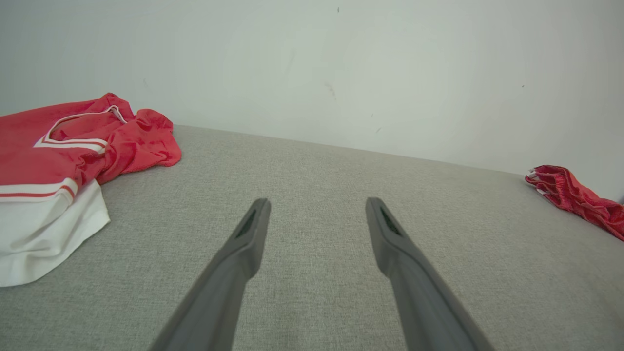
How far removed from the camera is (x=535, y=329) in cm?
21.2

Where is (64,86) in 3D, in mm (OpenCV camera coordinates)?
(-582, -233, 531)

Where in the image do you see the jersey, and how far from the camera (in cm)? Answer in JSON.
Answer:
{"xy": [58, 161], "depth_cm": 20.9}

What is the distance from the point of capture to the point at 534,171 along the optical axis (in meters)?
0.508

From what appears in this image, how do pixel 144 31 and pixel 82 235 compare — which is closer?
pixel 82 235

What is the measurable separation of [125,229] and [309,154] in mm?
272

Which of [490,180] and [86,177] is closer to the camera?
[86,177]

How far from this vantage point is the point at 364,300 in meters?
0.200

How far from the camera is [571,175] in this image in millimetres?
432

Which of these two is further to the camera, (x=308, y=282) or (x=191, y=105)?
(x=191, y=105)

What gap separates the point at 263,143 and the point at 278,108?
0.231 metres

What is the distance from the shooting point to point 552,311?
0.230 metres

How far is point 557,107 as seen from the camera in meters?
0.714

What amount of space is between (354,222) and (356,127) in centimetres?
45.5

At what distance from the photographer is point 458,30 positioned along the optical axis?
571mm

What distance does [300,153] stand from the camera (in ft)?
1.326

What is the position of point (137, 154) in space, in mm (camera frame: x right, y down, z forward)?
(-205, -36, 277)

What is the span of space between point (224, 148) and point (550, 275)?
0.459 metres
